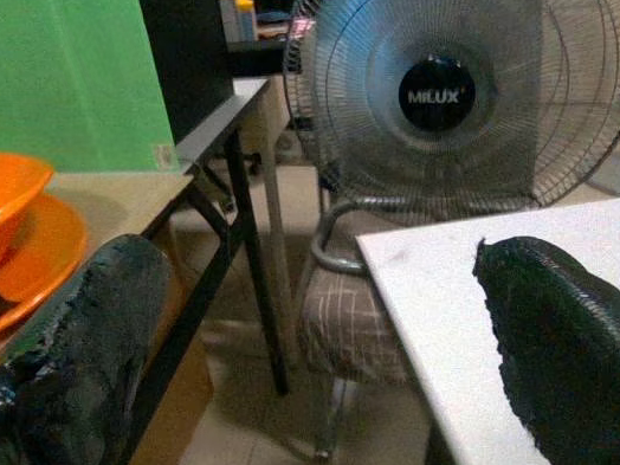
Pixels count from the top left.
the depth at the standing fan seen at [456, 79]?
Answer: The depth is 23.9 inches.
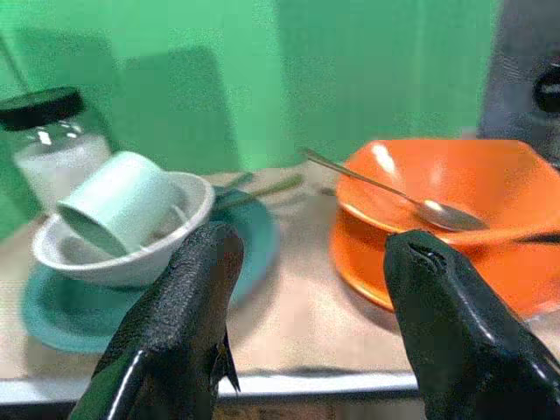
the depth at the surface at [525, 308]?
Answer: The depth is 9.6 inches.
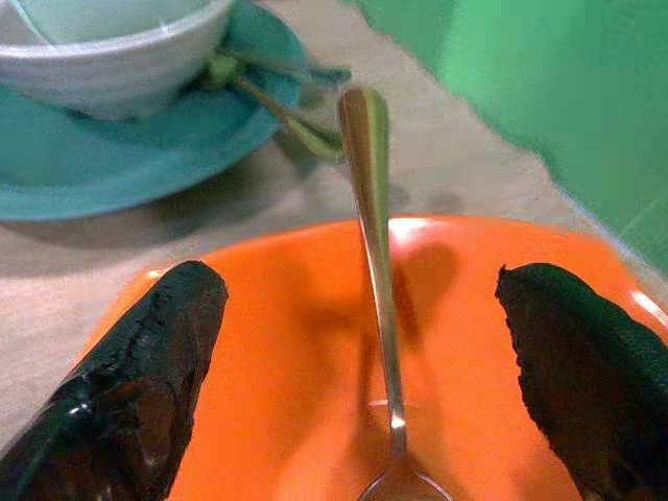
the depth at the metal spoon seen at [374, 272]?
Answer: The depth is 5.3 inches.
